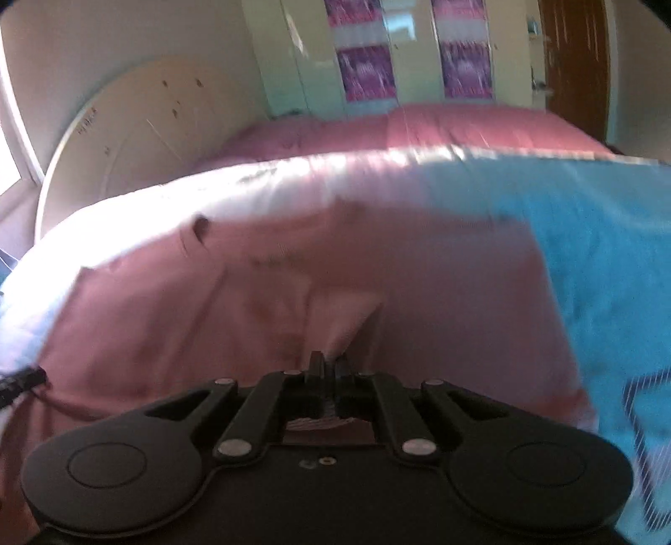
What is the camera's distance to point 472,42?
163.8 cm

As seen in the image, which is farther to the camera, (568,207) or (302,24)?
(302,24)

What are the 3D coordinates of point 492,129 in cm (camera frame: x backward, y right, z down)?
(-112.2, 71.8, -69.4)

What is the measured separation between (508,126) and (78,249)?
1.630m

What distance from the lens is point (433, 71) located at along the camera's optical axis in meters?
1.888

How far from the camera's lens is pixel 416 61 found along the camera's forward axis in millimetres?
1855

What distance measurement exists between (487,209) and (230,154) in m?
1.434

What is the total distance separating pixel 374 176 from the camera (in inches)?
15.87

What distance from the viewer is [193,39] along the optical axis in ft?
4.174

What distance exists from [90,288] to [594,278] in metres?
0.590

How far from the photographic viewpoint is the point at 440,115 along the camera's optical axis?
1360 millimetres

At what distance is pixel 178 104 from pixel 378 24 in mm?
1590

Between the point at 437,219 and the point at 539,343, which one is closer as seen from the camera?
the point at 539,343

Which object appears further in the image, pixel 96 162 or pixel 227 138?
pixel 227 138

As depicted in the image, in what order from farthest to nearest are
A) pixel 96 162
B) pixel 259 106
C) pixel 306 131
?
pixel 259 106, pixel 306 131, pixel 96 162

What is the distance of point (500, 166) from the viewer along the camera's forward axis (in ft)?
1.223

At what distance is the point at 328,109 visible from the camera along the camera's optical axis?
7.365ft

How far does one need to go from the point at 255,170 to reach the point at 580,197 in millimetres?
508

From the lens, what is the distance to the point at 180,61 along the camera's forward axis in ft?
3.733

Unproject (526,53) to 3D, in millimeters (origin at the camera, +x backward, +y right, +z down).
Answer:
(-1571, 1545, -1837)

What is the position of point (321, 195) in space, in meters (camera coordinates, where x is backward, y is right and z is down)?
(-0.392, -0.011, -0.117)

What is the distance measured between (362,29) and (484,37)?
0.940 meters

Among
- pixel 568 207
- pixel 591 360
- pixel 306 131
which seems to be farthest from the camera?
pixel 306 131
